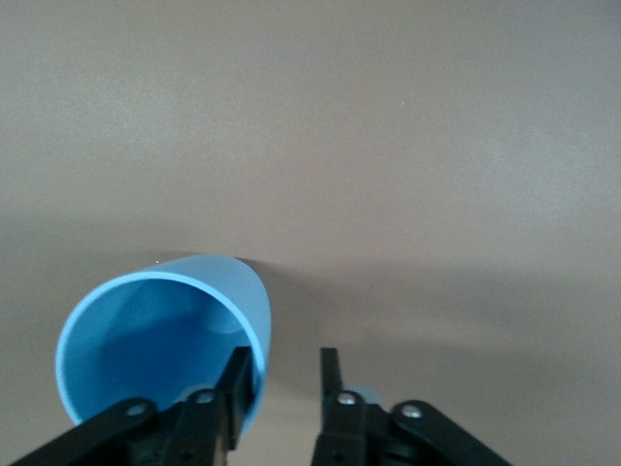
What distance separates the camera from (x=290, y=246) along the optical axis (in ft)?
0.789

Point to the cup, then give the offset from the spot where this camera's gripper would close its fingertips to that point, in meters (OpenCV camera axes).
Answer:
(147, 330), offset (-0.081, -0.006, 0.044)

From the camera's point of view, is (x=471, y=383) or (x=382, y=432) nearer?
(x=382, y=432)

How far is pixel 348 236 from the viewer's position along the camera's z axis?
9.43 inches

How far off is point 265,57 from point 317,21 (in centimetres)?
3.8

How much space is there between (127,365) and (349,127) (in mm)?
179

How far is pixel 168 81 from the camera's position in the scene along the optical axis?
229 millimetres

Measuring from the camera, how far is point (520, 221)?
0.781ft

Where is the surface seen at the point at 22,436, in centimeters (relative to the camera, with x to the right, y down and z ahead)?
(-20.0, 13.9, 25.7)

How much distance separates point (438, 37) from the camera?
8.87 inches

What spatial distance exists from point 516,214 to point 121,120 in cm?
25.5

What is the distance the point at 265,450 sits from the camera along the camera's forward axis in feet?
0.844

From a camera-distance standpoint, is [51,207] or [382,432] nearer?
[382,432]

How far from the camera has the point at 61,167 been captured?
0.235m

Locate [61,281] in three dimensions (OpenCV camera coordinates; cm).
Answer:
(-16.5, 3.0, 24.4)

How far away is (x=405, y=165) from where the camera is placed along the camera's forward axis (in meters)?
0.234

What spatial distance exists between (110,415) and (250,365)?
5.5cm

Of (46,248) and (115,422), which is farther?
(46,248)
